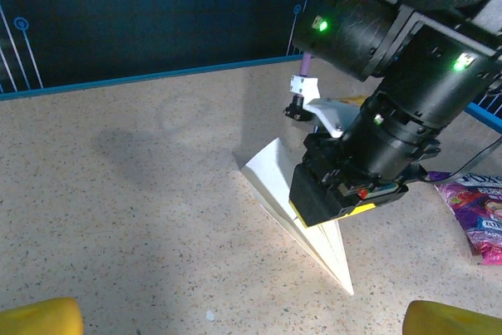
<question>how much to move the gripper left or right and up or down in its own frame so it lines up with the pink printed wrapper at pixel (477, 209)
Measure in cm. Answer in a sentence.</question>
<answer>Move 29.8 centimetres to the right and 12.3 centimetres down.</answer>
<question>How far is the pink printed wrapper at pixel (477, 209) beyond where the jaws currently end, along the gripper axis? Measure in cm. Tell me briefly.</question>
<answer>29.1 centimetres or so.</answer>
